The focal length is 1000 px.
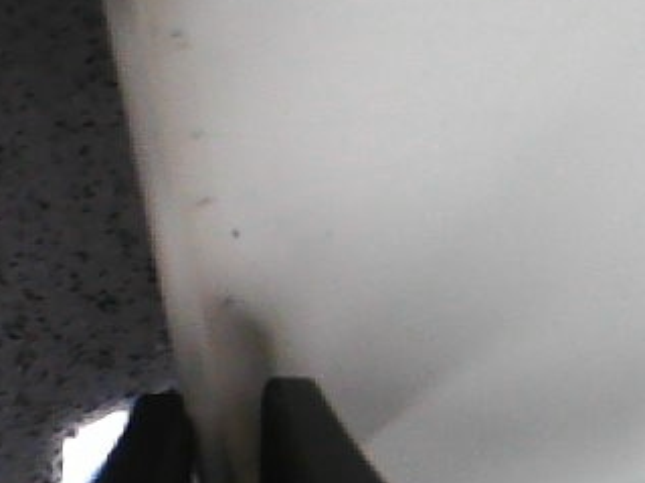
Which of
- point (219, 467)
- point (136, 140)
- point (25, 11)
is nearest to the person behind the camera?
point (219, 467)

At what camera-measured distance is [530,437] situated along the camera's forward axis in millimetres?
145

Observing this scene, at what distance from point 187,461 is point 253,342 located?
0.039 m

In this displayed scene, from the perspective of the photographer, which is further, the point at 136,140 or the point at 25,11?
the point at 25,11

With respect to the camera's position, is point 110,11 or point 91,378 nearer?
point 110,11

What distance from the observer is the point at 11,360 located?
0.191 metres

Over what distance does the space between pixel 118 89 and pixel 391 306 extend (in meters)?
0.081

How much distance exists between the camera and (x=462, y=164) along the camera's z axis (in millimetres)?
144

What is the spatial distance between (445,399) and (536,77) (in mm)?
48

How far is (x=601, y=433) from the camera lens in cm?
14.8

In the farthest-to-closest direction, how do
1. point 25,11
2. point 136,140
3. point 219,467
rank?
1. point 25,11
2. point 136,140
3. point 219,467

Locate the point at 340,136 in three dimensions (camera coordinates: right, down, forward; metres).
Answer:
(0.002, -0.015, 0.139)

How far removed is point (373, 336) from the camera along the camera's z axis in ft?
0.458

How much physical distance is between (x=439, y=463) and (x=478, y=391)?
0.037 feet

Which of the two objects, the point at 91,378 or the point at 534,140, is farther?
the point at 91,378

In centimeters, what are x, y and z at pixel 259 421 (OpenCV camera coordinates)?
(-0.7, 1.9, 10.4)

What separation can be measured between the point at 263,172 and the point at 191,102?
0.014 meters

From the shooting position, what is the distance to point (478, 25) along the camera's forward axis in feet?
0.476

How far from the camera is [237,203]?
0.136 meters

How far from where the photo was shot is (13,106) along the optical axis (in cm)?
18.8

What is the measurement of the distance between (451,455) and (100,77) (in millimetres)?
100

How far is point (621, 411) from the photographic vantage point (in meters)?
0.149

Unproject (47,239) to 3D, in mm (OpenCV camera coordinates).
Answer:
(-54, 0, 191)
